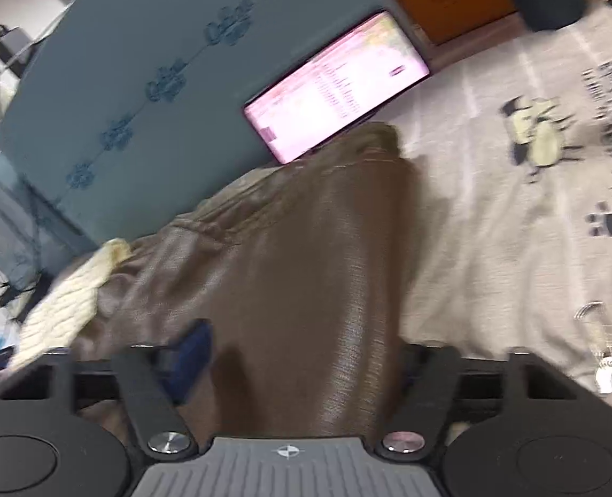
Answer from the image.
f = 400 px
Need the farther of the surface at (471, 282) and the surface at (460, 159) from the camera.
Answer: surface at (460, 159)
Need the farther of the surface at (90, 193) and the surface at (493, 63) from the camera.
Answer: surface at (90, 193)
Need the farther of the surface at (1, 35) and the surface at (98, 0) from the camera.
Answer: surface at (1, 35)
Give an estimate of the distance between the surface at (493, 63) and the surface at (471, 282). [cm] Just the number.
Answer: 19.5
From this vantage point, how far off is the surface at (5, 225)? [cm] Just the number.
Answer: 54.4
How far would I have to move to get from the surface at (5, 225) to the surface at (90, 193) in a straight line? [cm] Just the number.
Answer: 28.7
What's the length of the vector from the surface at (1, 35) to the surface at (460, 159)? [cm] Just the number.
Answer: 58.2
